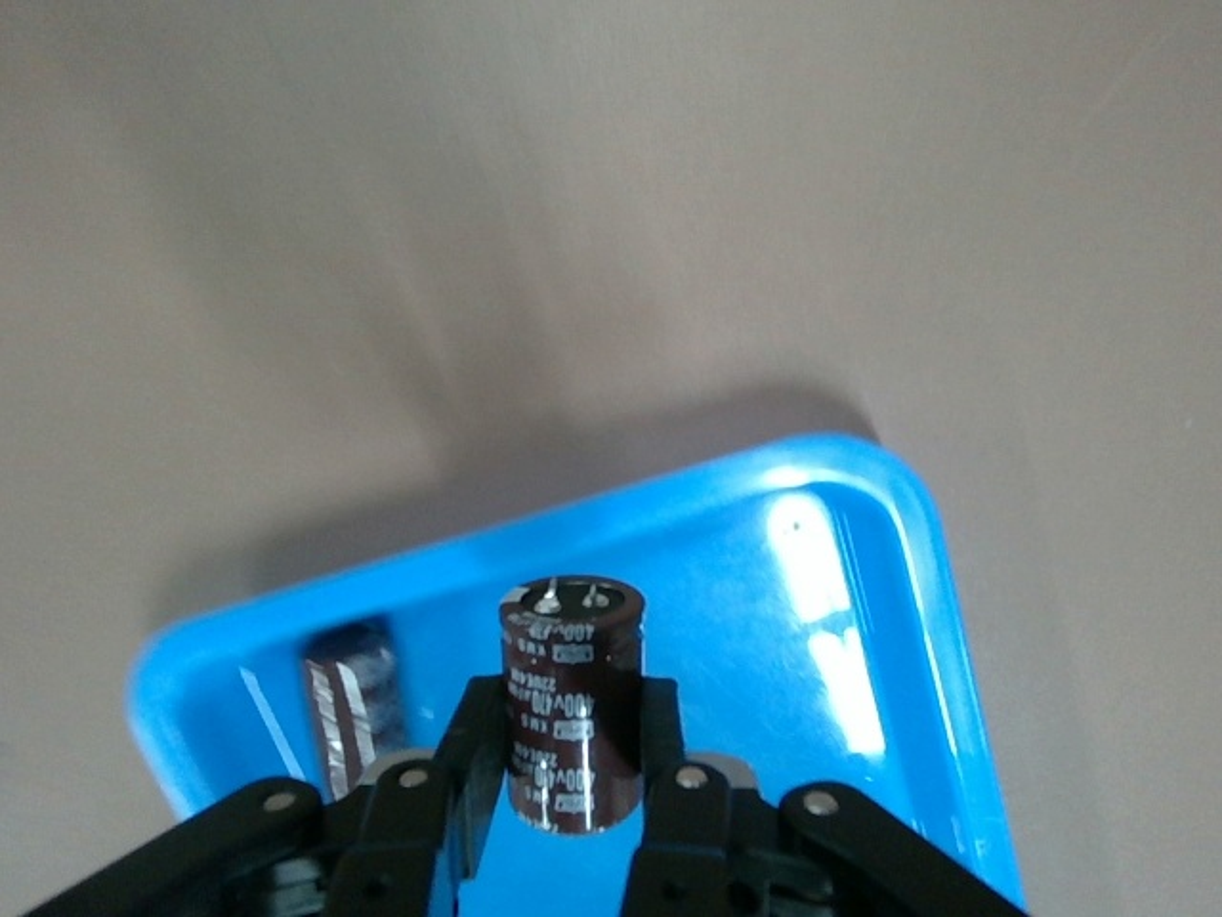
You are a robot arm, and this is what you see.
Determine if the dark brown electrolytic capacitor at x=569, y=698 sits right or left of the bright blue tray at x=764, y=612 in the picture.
Left.
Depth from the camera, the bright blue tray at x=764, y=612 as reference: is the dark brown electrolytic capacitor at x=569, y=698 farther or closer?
Closer.
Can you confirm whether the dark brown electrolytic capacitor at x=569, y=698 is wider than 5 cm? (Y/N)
N.
